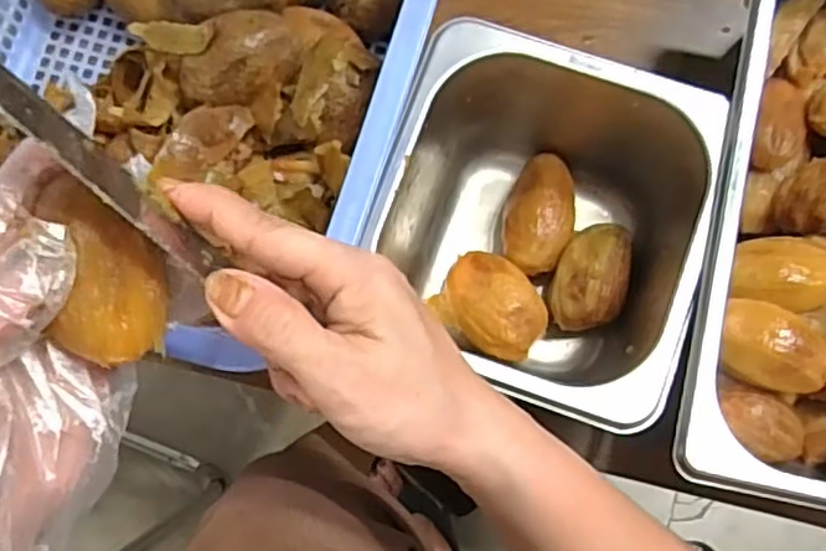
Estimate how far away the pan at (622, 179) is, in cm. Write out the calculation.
Edge pixels: (604, 57), (499, 391)
Real span ~ 18.7 cm
Span in the image = sqrt((604 - 499)**2 + (391 - 57)**2) = 350 px
Focal length ~ 750 px
Distance = focal length * real span / span in the image = 750 * 18.7 / 350 = 40.1 cm
